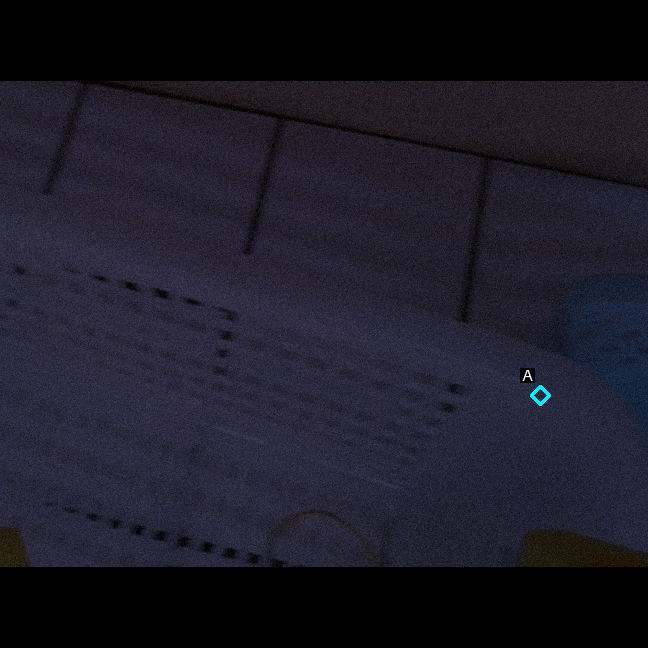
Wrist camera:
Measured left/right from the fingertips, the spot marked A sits 3 inches to the right.
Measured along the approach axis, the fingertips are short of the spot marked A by 4 inches.
